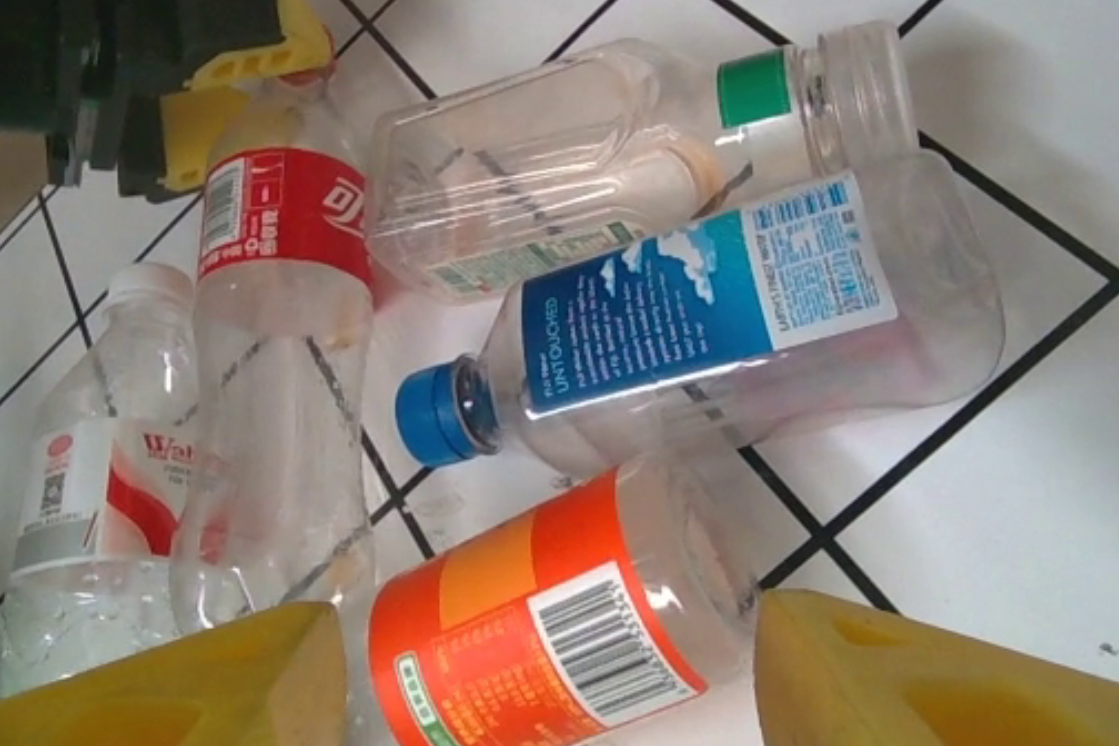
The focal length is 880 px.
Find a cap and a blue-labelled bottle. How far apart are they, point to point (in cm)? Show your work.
Cap: at (429, 425), depth ≈ 25.7 cm
Blue-labelled bottle: at (840, 298), depth ≈ 19.7 cm
Offset across the image ≈ 10.5 cm
Depth offset = 25.7 - 19.7 = 6.0 cm
Distance = sqrt(offset across the image^2 + depth offset^2) = sqrt(10.5^2 + 6.0^2) = 12.1 cm
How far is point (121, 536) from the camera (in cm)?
28.1
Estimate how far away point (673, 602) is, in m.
0.188
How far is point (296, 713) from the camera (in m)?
0.078
